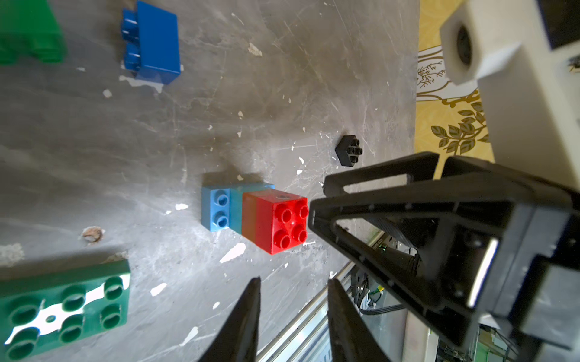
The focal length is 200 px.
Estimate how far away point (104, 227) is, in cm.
12.9
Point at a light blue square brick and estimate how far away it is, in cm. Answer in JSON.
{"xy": [216, 202], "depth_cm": 15.7}
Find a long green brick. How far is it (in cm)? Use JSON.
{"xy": [57, 308], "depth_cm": 10.4}
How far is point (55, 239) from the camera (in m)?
0.115
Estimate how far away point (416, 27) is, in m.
0.476
